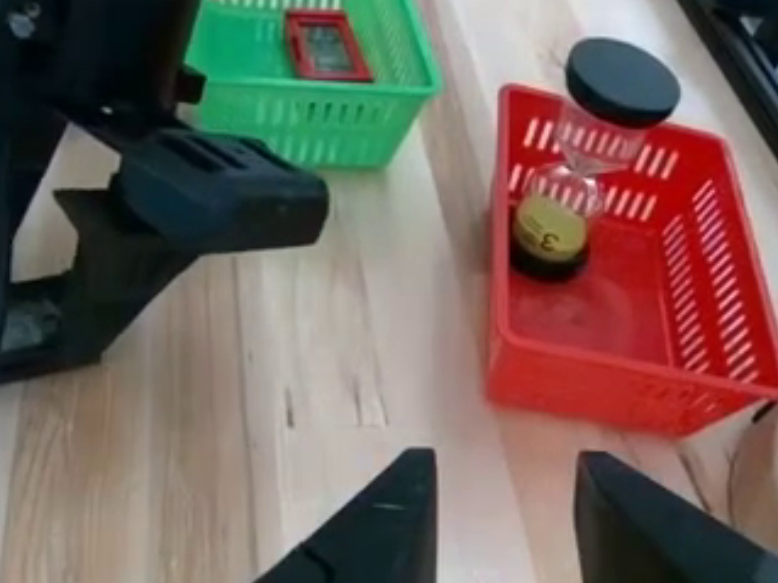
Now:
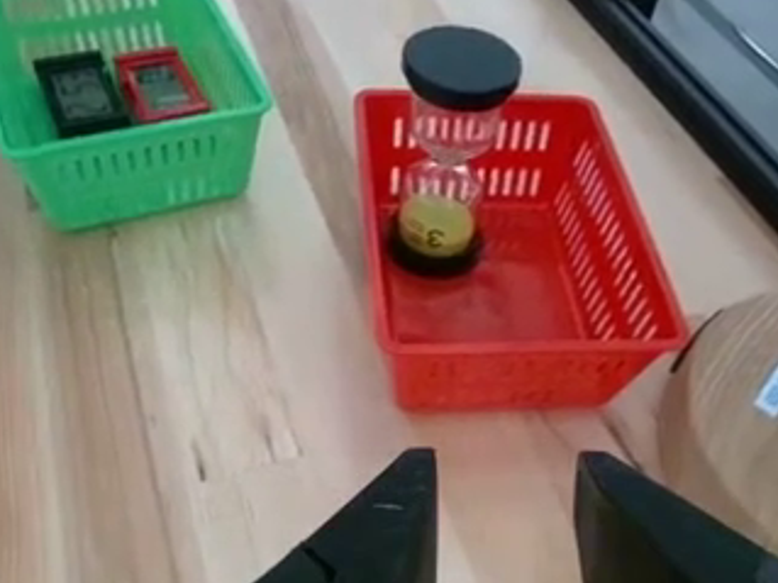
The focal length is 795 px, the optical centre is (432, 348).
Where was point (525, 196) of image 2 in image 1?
[635, 219]
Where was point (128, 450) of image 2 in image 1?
[223, 381]
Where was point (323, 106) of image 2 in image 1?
[451, 92]
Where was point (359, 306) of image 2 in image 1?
[461, 291]
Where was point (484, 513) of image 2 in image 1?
[553, 517]
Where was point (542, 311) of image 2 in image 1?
[635, 334]
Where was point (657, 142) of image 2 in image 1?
[767, 195]
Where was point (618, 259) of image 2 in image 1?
[726, 300]
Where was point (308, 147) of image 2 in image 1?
[432, 127]
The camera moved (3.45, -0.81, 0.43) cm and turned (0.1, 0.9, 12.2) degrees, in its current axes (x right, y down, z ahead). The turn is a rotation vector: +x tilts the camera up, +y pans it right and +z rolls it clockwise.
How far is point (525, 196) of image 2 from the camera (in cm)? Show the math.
In image 1: (635, 219)
Lens distortion: small
Without the rotation = (635, 219) rotated by (-0.1, -0.9, -12.2) degrees = (590, 182)
Disparity in x = 590 - 525 = 65 px
Pixels from centre = 590 - 432 = 158 px
Depth = (focal length * move right - pixels from centre * move ahead) / disparity = (795 * 3.45 - 158 * 0.43) / 65 = (2742.75 - 67.94) / 65 = 2674.81 / 65 = 41.2 cm
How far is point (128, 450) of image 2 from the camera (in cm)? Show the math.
In image 1: (223, 381)
Lens distortion: small
Without the rotation = (223, 381) rotated by (-0.1, -0.9, -12.2) degrees = (222, 427)
Disparity in x = 222 - 128 = 94 px
Pixels from centre = 222 - 432 = -210 px
Depth = (focal length * move right - pixels from centre * move ahead) / disparity = (795 * 3.45 - (-210) * 0.43) / 94 = (2742.75 - (-90.3)) / 94 = 2833.05 / 94 = 30.1 cm
